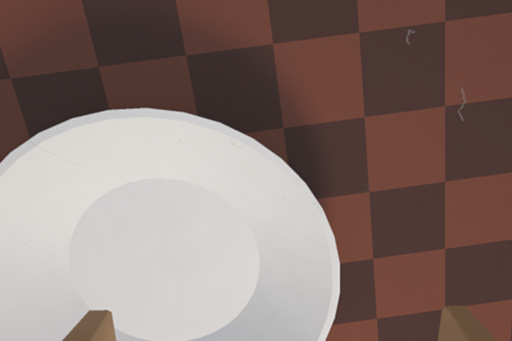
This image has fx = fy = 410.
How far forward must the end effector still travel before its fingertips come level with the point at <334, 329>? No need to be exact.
3 in
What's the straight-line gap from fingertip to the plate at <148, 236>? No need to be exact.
3 in
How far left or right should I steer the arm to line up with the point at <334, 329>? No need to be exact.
right 1 in
